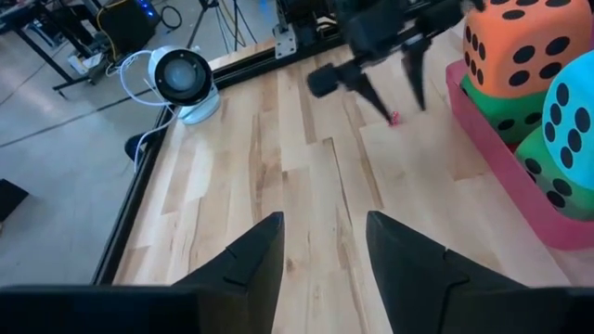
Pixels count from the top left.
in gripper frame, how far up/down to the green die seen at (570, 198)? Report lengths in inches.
The TCP, moving up or down in the end effector's frame to center on the green die seen at (570, 198), needs to go 2.1 inches down.

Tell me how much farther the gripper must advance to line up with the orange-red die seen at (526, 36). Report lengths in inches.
Around 7.3 inches to go.

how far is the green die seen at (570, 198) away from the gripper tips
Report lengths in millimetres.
262 millimetres, roughly.

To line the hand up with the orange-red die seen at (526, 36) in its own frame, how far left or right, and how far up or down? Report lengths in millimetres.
Move the gripper 185 millimetres right and 76 millimetres up.

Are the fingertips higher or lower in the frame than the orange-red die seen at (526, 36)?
The fingertips are lower in the frame.

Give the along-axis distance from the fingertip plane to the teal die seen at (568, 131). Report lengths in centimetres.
About 11.9 centimetres, forward only.

